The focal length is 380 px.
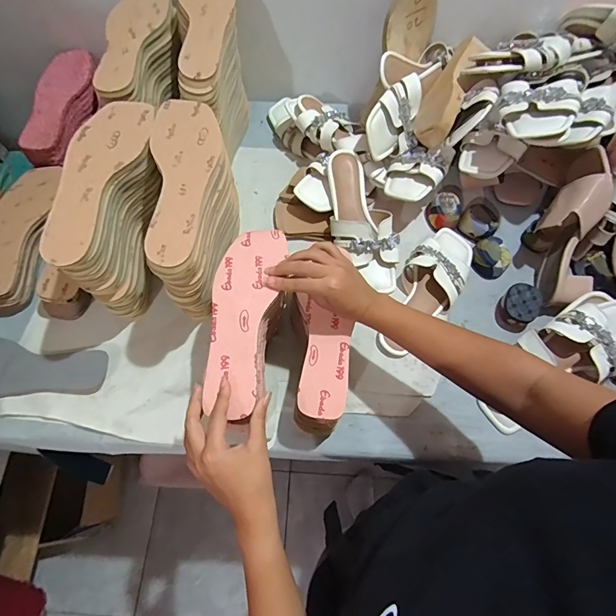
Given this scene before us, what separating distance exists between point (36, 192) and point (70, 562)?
41.01 inches

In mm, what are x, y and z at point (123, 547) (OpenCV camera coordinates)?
(-535, 693, 1102)

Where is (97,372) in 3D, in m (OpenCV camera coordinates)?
(-0.304, 0.094, 0.550)

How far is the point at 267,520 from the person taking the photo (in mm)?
353

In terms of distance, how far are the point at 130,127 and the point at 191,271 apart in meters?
0.205

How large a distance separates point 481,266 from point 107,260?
1.813 feet

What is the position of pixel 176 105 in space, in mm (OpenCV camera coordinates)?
(-168, -259, 487)

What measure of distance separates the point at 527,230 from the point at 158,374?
2.095ft

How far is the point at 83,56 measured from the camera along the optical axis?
0.701 meters

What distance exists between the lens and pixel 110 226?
1.487ft

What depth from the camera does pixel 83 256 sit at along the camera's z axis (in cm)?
40.9

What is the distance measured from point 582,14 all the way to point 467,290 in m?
0.455

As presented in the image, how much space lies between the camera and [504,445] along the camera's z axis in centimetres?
50.6

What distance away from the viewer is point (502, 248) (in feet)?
2.012

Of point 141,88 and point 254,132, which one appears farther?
point 254,132

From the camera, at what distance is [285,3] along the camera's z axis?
62.7 centimetres

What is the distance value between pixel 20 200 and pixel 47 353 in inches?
10.08

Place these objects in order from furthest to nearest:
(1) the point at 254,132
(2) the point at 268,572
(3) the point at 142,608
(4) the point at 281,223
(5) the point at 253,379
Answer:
1. (3) the point at 142,608
2. (1) the point at 254,132
3. (4) the point at 281,223
4. (5) the point at 253,379
5. (2) the point at 268,572

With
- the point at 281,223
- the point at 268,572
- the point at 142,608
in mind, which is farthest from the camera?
the point at 142,608

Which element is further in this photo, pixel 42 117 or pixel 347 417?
pixel 42 117

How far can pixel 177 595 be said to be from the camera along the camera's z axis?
1085mm

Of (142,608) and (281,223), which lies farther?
(142,608)

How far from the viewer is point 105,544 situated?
108.4 centimetres
